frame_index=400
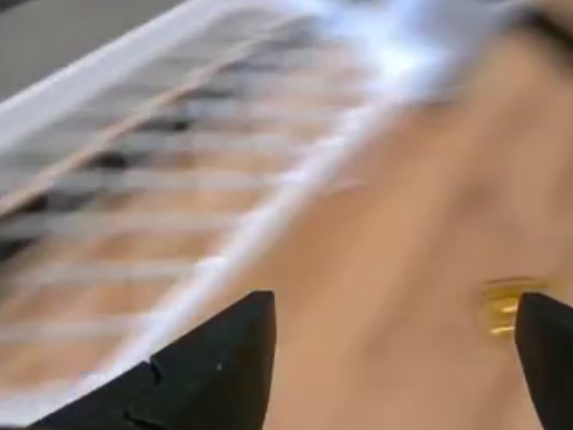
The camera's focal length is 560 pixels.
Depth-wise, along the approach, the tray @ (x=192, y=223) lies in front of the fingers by 32.0 cm.
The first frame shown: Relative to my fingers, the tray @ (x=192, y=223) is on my left.
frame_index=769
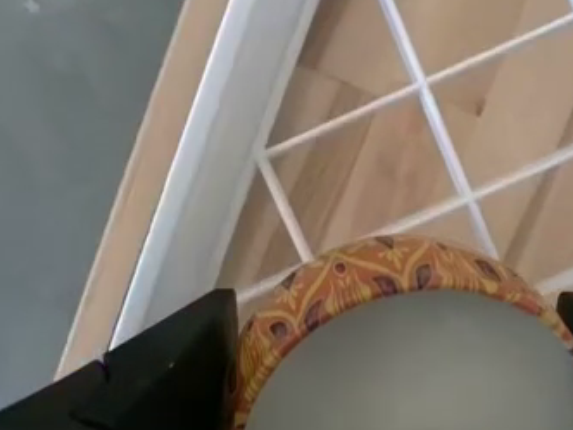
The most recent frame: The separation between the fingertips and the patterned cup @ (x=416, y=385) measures 3.4 cm.
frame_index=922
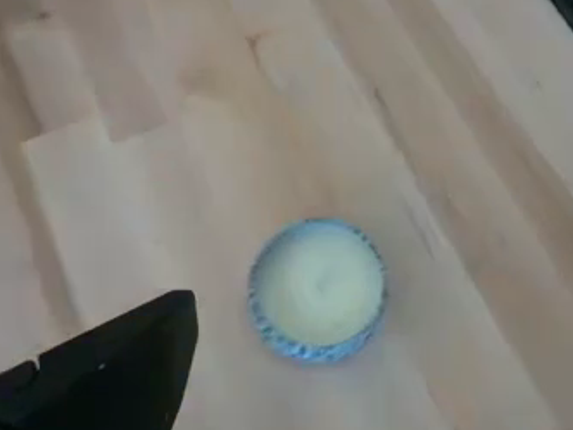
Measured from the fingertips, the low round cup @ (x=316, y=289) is 14.1 cm away.
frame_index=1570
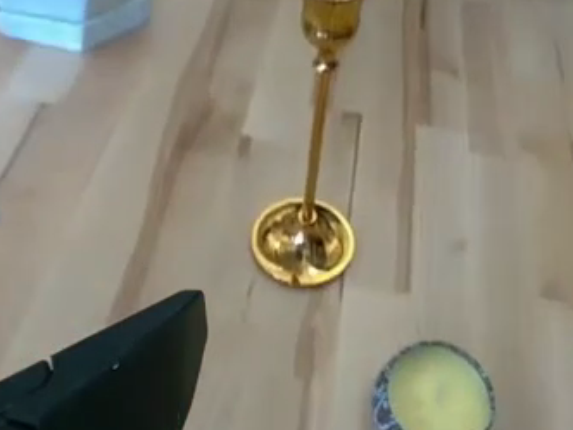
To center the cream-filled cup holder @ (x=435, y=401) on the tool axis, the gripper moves 3.5 cm right and 13.3 cm down.
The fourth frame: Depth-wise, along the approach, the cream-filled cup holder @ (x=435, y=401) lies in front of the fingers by 14.3 cm.
